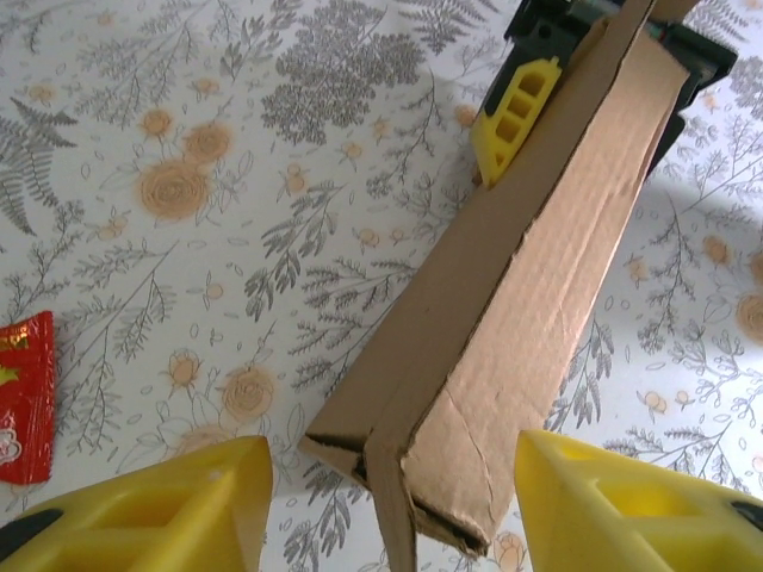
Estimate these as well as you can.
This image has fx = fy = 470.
- If someone wants the gripper to touch the red snack packet near 28,368, which way, right or left, should they move it in the camera's view?
= left
- Which side border of the image, left or right, has less space between it and the red snack packet near 28,368?
= left
